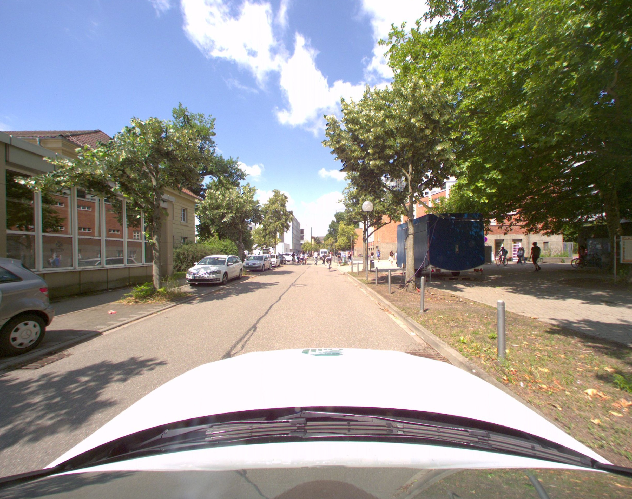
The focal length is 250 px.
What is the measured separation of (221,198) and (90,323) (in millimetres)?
11752

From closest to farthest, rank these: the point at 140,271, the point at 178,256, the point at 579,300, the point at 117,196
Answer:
1. the point at 579,300
2. the point at 117,196
3. the point at 140,271
4. the point at 178,256

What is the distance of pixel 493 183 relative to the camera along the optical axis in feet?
25.4

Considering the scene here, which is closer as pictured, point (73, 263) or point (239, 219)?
point (73, 263)

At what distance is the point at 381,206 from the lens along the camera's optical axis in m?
16.0

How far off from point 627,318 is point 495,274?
900cm

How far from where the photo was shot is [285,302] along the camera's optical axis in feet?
26.1

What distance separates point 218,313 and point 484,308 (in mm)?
6610

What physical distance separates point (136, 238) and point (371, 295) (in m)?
13.5

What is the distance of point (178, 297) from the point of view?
882 centimetres

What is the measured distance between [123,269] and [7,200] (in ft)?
16.5

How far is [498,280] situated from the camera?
35.2ft

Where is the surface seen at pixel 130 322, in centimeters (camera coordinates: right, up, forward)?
(-444, -172, 607)

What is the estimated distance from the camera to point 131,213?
47.3ft

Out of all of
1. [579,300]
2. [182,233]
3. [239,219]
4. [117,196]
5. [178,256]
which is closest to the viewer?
[579,300]

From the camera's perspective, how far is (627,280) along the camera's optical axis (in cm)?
827

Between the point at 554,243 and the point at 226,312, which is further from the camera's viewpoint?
the point at 554,243

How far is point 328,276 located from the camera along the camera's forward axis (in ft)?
56.5

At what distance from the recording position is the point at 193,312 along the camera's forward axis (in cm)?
679

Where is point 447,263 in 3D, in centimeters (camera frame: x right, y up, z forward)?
(580, -63, 1108)

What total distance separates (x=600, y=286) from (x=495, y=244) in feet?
74.2

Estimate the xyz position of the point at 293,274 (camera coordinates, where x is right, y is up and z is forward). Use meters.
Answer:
(-1.68, -1.86, 18.67)

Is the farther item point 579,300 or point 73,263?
point 73,263
